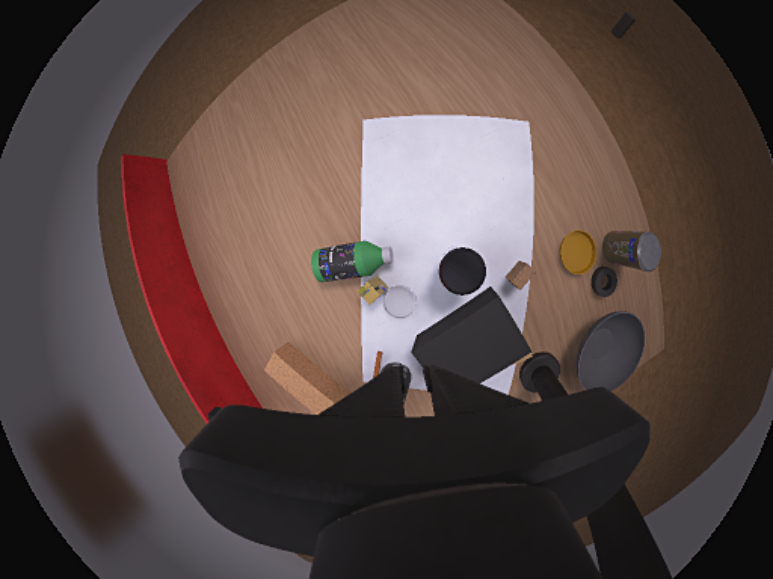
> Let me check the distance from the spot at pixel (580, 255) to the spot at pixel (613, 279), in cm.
9 cm
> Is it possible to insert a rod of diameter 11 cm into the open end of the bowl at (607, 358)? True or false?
True
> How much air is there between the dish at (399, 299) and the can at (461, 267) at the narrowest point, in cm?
7 cm
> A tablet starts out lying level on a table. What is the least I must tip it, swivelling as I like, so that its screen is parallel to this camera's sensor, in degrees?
18 degrees
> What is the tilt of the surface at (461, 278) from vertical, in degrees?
90 degrees
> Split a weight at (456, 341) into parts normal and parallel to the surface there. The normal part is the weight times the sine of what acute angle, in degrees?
90 degrees
